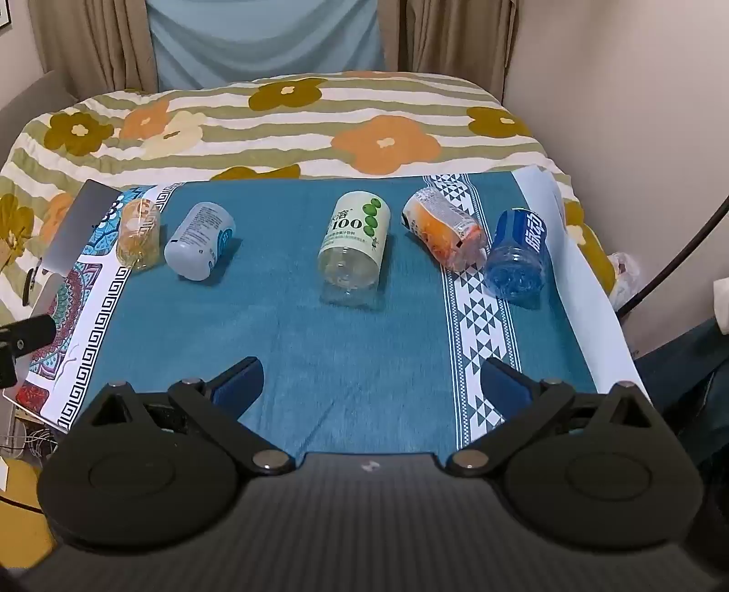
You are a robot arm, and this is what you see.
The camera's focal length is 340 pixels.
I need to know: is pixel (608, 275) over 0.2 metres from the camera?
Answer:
Yes
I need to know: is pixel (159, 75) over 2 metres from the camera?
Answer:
No
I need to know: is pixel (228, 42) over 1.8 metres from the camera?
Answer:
No
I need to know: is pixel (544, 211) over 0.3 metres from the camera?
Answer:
Yes
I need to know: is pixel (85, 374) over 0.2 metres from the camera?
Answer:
Yes
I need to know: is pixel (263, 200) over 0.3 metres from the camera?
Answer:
Yes
